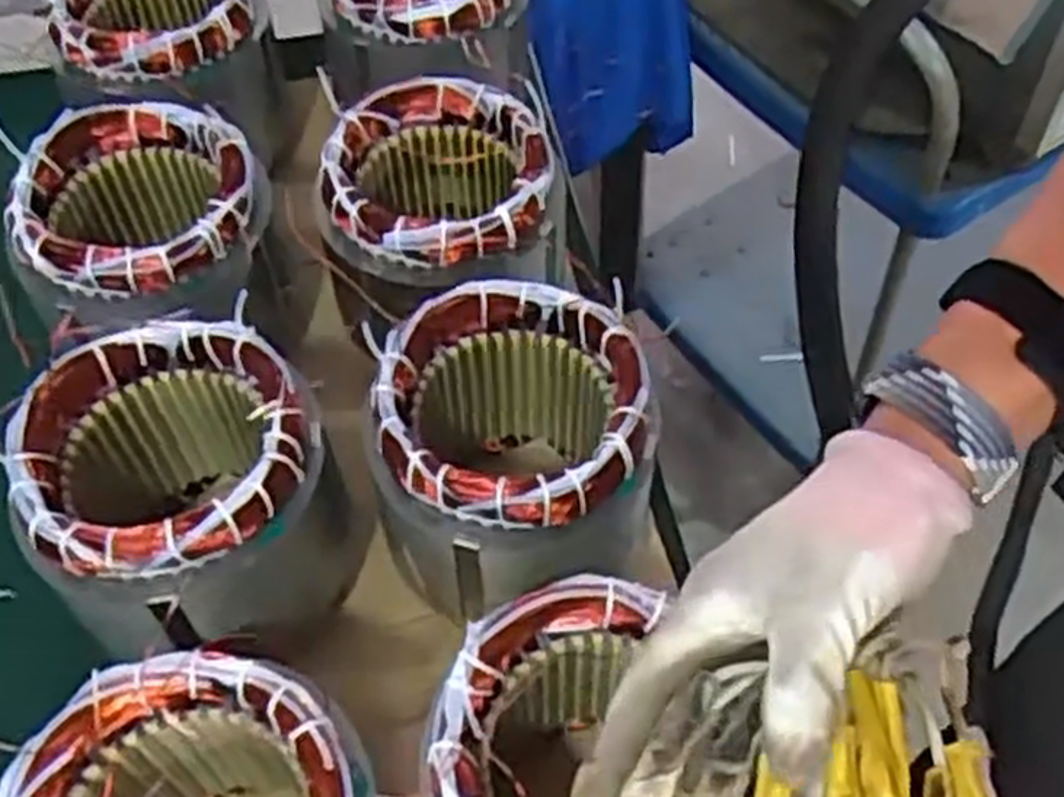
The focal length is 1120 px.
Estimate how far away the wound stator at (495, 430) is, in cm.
61.4
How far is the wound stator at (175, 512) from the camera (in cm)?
60.5
